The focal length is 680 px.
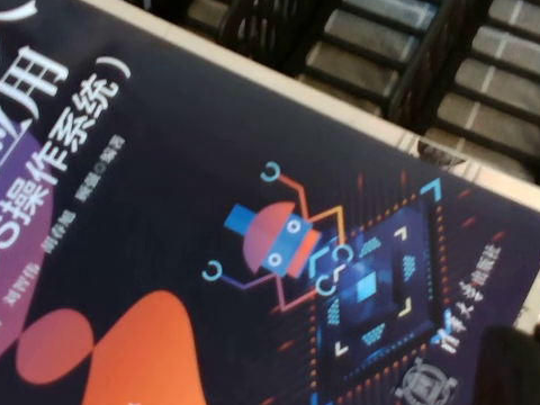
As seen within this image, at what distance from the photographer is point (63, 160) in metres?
0.24

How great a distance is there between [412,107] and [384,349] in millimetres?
161

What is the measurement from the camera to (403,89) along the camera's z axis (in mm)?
301

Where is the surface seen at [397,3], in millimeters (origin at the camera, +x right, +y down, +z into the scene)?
(75, -117, 405)

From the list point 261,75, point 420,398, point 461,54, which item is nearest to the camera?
point 420,398

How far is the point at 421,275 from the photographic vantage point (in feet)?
0.70

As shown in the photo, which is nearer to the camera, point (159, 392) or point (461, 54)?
point (159, 392)

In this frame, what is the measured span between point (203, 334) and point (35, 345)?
2.12 inches

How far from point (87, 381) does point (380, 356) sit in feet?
0.30

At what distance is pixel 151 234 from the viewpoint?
226 mm

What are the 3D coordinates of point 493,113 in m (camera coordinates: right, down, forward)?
(0.121, -0.049, 0.374)

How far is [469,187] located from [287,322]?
0.238ft

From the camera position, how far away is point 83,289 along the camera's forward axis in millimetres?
222

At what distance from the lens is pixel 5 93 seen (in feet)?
0.82

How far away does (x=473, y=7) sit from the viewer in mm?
393

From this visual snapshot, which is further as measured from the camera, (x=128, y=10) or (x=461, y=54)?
(x=461, y=54)

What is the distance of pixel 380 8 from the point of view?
15.90 inches

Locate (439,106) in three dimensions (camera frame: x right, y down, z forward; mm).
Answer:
(92, -53, 375)

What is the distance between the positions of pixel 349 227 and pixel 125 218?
0.245 ft

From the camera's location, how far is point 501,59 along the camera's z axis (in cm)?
38.5

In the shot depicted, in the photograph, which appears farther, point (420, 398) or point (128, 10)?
point (128, 10)

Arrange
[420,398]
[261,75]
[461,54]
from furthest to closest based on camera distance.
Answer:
[461,54] > [261,75] > [420,398]

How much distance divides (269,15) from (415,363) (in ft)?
0.67
